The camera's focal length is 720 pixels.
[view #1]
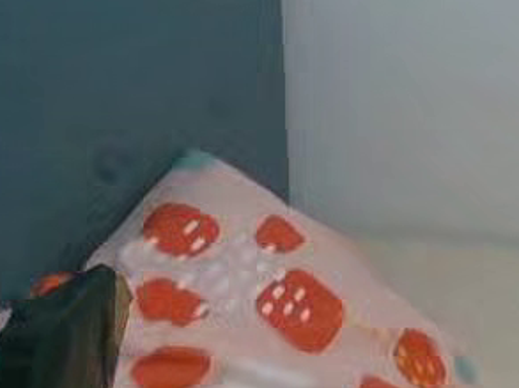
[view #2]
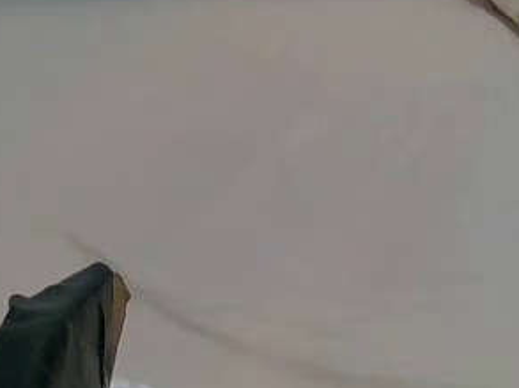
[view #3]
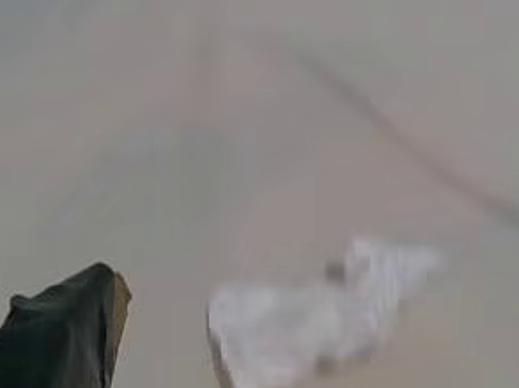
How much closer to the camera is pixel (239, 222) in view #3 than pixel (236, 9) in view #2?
60.9 cm
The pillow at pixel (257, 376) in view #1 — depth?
47.9 cm
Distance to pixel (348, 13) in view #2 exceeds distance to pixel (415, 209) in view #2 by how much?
31.7 cm
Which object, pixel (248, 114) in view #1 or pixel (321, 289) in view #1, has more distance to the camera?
pixel (248, 114) in view #1
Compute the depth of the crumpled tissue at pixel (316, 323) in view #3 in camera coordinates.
27.8 cm
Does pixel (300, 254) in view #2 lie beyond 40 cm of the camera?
yep
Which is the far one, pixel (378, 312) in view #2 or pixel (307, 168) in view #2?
pixel (307, 168) in view #2
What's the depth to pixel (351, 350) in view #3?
27.1 cm
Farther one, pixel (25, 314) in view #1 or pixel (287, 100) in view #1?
pixel (287, 100) in view #1
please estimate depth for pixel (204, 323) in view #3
27.9 cm
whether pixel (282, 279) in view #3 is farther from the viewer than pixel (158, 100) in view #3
nope
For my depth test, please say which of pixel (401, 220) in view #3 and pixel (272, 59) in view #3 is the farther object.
pixel (272, 59) in view #3
